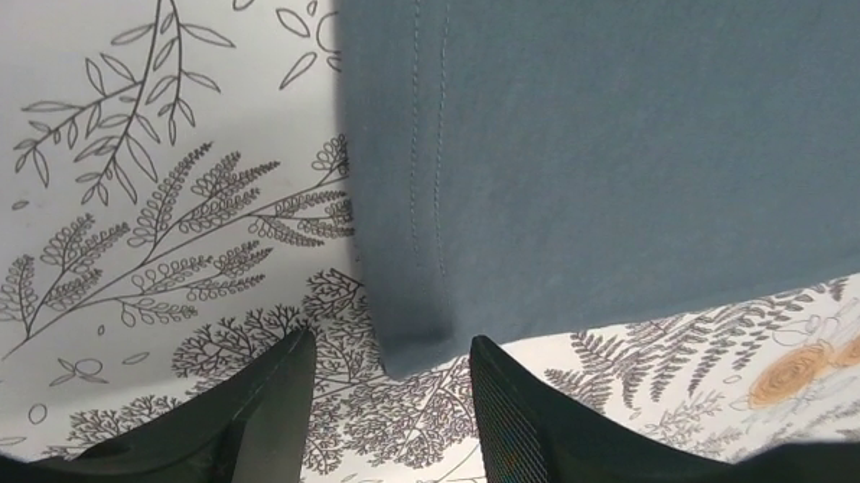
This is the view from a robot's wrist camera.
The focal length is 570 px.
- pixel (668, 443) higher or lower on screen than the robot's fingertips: lower
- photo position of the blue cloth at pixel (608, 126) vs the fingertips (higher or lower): higher
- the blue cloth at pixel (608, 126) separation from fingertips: 7.7 centimetres
